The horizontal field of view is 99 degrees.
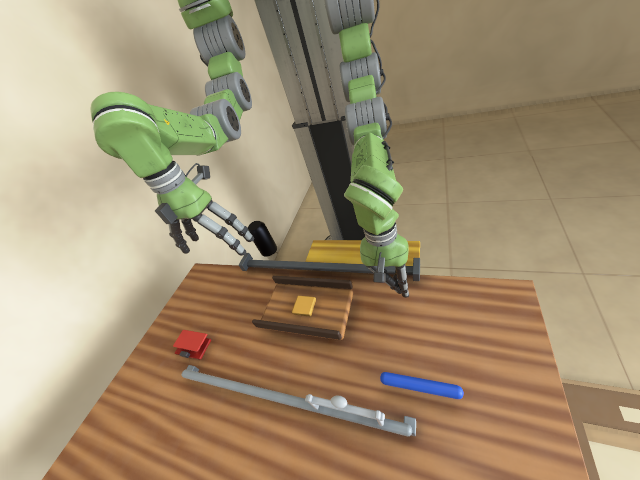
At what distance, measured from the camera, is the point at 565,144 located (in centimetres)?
208.4

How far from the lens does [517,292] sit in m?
0.604

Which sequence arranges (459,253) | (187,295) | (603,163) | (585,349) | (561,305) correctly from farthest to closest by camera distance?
(603,163) → (459,253) → (561,305) → (585,349) → (187,295)

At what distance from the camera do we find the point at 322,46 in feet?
2.883

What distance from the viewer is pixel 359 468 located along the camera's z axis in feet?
1.536

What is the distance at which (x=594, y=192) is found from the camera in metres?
1.707

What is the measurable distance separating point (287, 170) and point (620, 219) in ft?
6.953

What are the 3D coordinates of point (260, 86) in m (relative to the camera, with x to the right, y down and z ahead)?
(-0.408, -1.051, 1.877)

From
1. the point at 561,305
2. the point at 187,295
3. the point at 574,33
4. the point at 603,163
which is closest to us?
the point at 187,295

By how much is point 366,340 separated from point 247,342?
0.303 m

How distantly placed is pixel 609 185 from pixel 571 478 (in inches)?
81.56

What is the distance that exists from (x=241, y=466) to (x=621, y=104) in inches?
137.06

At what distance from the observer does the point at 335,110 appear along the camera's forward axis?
3.340 feet

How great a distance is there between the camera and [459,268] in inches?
62.64

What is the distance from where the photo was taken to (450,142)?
2522 millimetres

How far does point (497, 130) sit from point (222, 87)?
101.60 inches

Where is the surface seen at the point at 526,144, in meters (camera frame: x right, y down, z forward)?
(1.664, -0.770, 2.209)

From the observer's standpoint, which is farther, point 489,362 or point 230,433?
point 230,433

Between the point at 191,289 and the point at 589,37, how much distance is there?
11.002 feet

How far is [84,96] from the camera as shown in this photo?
0.925 meters

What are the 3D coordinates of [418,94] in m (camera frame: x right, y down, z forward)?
(0.999, -1.475, 2.778)

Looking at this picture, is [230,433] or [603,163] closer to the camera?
[230,433]

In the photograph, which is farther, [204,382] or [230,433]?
[204,382]
